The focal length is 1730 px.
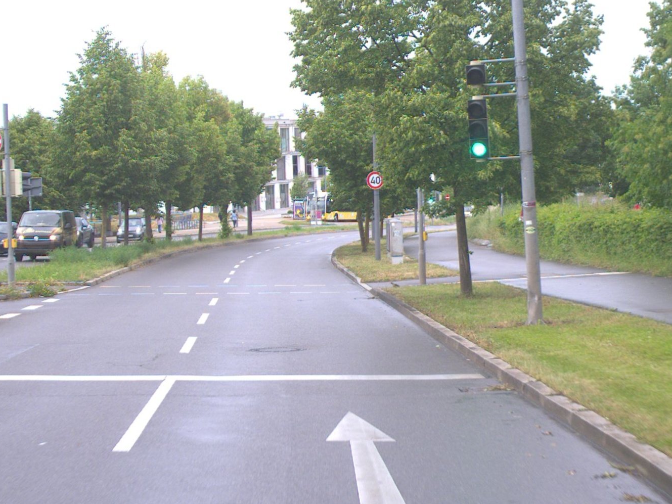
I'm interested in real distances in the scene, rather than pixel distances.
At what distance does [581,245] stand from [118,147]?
18.3 meters

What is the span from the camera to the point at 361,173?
67.3 metres

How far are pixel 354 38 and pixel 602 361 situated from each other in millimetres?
14992

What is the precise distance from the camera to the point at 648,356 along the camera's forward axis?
16.6 m

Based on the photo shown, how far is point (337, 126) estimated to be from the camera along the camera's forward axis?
6663cm

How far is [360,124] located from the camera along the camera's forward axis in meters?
66.4

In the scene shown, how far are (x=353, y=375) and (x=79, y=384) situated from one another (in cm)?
271

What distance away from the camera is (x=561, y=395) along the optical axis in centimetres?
1409

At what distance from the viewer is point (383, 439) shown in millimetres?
11865

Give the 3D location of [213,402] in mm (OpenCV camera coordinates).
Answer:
(-993, 1212, 14023)

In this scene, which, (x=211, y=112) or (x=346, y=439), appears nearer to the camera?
(x=346, y=439)

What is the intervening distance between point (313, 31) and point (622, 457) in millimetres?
21213

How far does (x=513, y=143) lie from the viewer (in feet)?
96.2

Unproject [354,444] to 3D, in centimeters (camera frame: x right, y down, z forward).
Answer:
(12, 127, 1152)

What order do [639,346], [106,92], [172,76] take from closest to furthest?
[639,346] < [106,92] < [172,76]

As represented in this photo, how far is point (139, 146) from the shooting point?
59.0m

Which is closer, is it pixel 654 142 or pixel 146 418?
pixel 146 418

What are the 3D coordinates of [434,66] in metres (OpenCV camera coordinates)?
(1.68, -3.15, 29.59)

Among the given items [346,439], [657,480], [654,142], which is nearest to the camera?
[657,480]

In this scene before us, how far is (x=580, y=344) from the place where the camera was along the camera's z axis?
18167 millimetres

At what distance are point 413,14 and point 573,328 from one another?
1023 cm

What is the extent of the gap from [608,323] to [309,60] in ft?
36.2

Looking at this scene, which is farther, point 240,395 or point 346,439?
point 240,395
